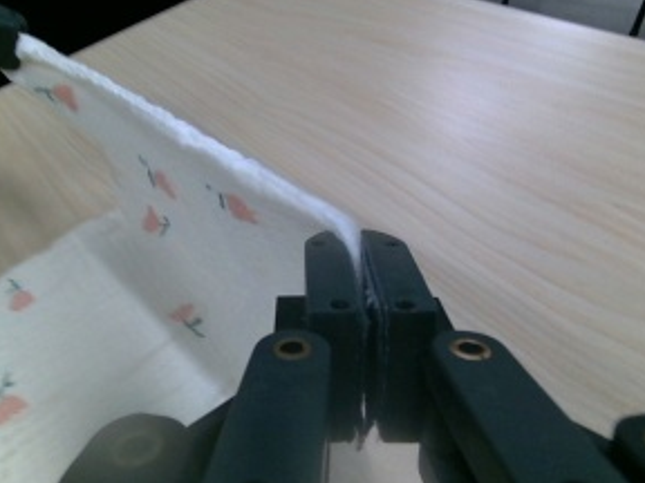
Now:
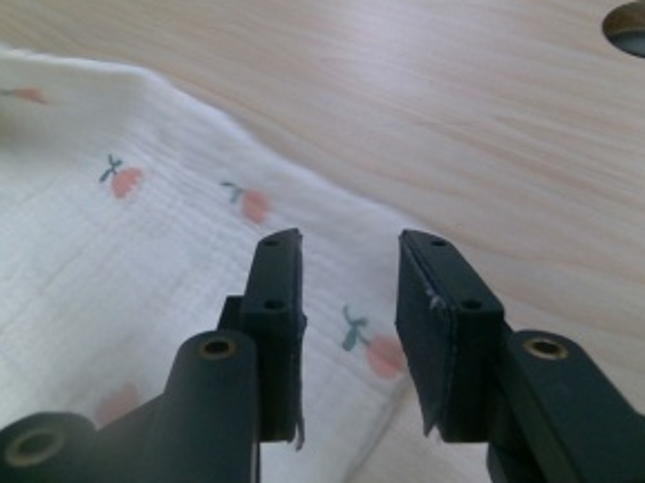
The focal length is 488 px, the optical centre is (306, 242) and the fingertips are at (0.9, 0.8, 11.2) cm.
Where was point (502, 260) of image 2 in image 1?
[621, 317]
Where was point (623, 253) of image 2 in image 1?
out of view
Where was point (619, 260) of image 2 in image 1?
out of view
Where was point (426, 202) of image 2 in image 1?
[550, 262]
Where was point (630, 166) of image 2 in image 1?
out of view
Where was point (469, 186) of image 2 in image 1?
[588, 255]
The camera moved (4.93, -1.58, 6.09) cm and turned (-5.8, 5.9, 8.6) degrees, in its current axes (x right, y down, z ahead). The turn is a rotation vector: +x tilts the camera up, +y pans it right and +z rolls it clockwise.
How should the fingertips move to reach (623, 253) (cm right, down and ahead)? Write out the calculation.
In image 1: out of view, so can't triangulate
Depth by eye ≈ 17.0 cm
Right of the camera ≈ 11.2 cm
Down from the camera ≈ 0.4 cm
From the fingertips = (right, down, depth) - fingertips = (11.2, 0.4, 17.0) - (0.9, 0.8, 11.2) = (10.3, -0.4, 5.8) cm
Between the fingers? no
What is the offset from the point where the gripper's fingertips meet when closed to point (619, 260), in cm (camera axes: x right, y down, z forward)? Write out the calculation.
In image 1: out of view, so can't triangulate
Depth by eye ≈ 16.9 cm
Right of the camera = (x - centre x) · depth / focal length = (619 - 306) · 16.9 / 488 = 10.8 cm
Down from the camera = (y - centre y) · depth / focal length = (260 - 242) · 16.9 / 488 = 0.6 cm
From the fingertips = (right, down, depth) - fingertips = (10.8, 0.6, 16.9) - (0.9, 0.8, 11.2) = (9.9, -0.2, 5.7) cm
Between the fingers? no
